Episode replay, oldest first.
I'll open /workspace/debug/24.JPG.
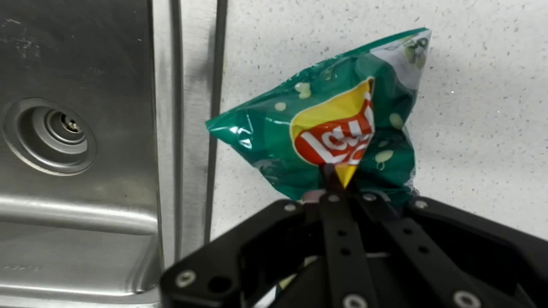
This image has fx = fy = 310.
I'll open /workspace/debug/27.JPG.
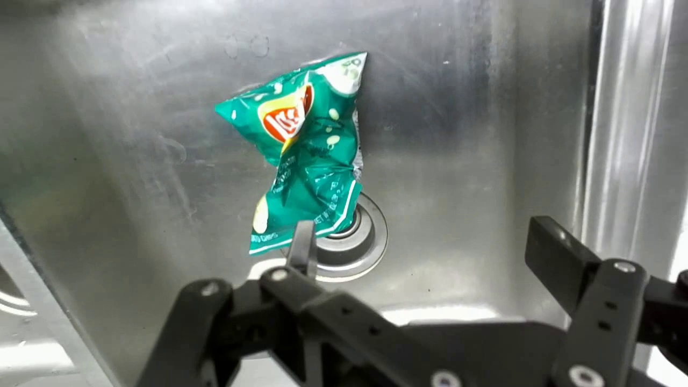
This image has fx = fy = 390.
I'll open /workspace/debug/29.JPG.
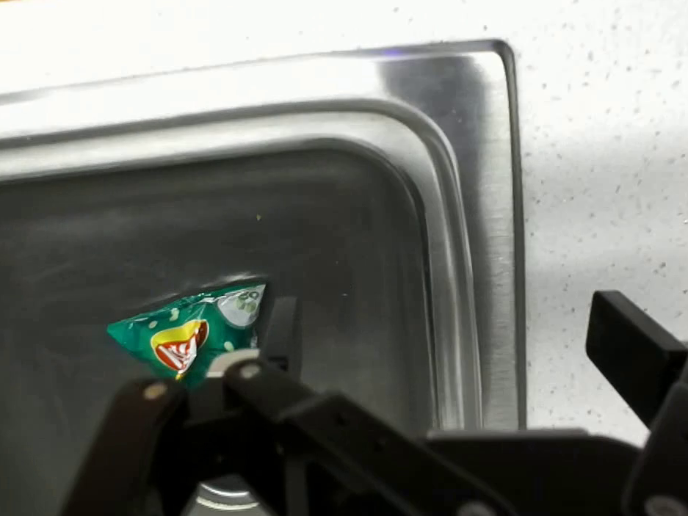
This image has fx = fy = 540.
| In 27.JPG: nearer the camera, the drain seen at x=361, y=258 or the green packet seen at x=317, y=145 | The green packet |
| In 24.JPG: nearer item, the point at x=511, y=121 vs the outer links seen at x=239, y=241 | The outer links seen at x=239, y=241 |
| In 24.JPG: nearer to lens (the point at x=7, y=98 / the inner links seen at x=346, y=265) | The inner links seen at x=346, y=265 |
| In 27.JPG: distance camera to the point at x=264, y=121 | 29.4 centimeters |
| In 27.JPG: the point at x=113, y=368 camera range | 33.0 centimeters |
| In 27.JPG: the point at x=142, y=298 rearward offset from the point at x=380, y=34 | 6.5 centimeters |
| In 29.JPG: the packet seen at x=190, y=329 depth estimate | 39.7 centimeters |
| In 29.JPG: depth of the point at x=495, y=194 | 27.2 centimeters |
